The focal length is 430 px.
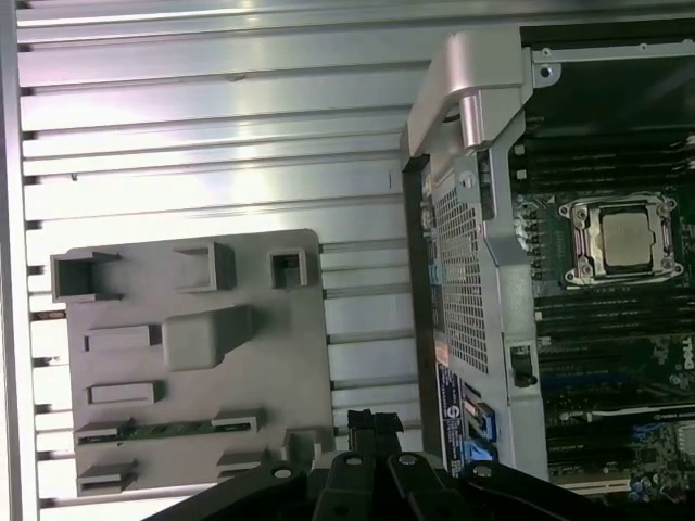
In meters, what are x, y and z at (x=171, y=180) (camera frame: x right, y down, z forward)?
(-0.153, -0.076, 0.376)

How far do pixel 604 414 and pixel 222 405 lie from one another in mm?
289

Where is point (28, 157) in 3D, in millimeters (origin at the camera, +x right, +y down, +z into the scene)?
(-280, -96, 376)

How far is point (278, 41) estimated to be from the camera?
1.257ft

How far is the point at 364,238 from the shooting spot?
1.238 ft

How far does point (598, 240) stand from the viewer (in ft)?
1.169

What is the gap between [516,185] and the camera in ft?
1.177

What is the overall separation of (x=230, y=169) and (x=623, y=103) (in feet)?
1.006

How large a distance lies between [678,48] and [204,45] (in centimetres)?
34.9

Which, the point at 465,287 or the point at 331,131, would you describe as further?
the point at 331,131

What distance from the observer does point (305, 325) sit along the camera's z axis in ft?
1.207

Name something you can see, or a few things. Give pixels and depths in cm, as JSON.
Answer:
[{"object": "grey holder plate", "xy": [292, 359], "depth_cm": 36.6}]

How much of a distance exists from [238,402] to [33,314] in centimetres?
19.6

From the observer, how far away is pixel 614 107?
30.6cm

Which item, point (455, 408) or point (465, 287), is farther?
point (455, 408)

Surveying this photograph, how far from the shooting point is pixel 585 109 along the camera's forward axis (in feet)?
0.999

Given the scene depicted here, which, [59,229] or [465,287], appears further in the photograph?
[59,229]

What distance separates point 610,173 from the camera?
36.2 cm
